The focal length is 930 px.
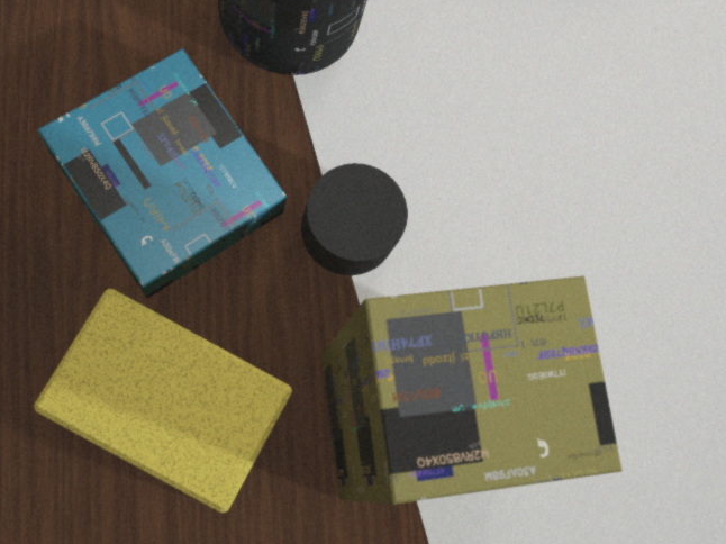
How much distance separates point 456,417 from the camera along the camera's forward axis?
0.295 m

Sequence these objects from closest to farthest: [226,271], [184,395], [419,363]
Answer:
[419,363] → [184,395] → [226,271]

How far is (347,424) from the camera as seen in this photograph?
14.37 inches

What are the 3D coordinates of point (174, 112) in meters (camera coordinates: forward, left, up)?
(0.417, 0.085, 0.071)

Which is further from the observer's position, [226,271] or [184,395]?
[226,271]

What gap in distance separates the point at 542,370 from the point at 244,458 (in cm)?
13.4

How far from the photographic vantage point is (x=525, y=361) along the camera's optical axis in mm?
303

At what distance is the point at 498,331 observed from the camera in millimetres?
304

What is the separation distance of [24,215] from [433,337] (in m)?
0.221

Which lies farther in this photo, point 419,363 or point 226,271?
point 226,271

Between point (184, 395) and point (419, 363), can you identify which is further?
point (184, 395)

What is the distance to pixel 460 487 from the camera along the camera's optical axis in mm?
290

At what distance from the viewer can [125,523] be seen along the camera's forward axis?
1.313ft

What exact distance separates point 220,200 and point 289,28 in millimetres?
81

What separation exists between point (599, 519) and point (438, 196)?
6.62 inches

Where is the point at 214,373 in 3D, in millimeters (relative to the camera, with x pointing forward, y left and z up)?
(379, 61, -41)

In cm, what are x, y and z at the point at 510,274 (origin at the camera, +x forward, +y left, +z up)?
(45.1, -7.1, -0.1)

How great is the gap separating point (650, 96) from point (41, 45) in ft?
1.006

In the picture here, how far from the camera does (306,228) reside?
421 mm

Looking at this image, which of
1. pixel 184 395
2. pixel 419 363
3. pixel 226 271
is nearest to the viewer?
pixel 419 363

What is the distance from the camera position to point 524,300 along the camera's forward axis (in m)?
0.307

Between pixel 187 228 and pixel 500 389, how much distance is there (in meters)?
0.170

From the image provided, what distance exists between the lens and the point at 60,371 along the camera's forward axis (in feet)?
1.215
